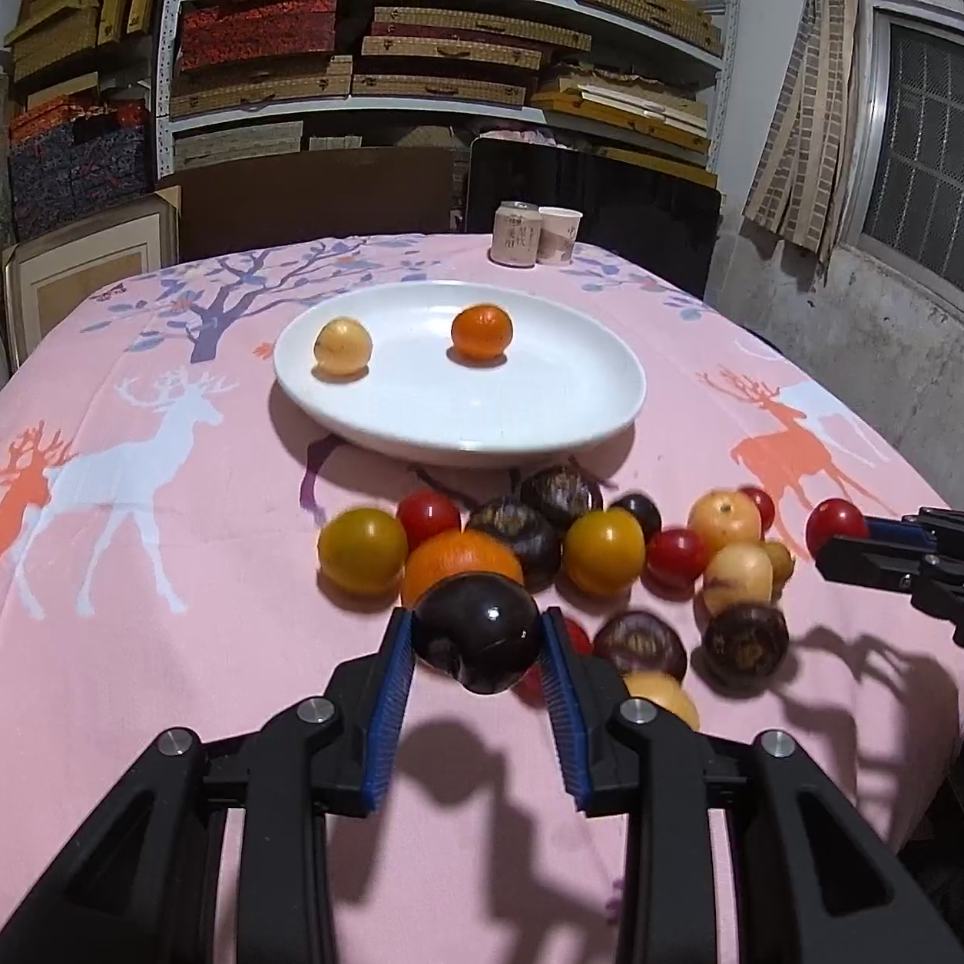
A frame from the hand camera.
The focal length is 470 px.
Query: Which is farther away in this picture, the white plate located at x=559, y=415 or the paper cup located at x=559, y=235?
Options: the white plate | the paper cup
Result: the paper cup
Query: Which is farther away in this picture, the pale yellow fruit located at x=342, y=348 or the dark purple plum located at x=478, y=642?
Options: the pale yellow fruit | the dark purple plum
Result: the pale yellow fruit
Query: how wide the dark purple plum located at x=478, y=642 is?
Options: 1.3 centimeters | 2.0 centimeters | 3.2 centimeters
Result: 3.2 centimeters
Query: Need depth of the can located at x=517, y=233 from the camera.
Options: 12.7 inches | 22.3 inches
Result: 22.3 inches
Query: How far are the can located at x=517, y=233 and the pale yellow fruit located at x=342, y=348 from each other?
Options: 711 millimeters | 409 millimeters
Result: 409 millimeters
